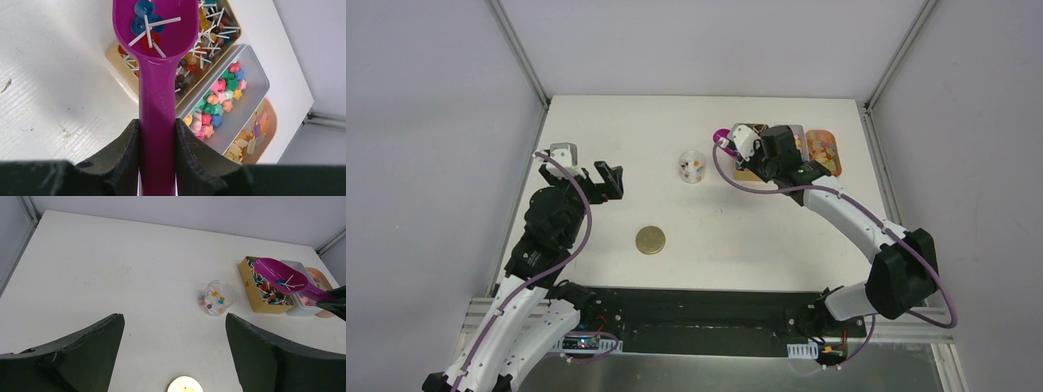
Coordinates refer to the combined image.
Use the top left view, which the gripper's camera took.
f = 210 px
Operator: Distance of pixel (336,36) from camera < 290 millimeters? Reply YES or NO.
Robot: NO
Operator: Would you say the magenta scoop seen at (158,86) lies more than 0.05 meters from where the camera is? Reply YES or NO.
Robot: YES
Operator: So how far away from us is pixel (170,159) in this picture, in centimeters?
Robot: about 12.5 centimeters
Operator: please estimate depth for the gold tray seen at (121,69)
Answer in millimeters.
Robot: about 275 millimeters
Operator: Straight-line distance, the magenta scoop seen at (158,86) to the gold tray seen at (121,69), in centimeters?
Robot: about 16.1 centimeters
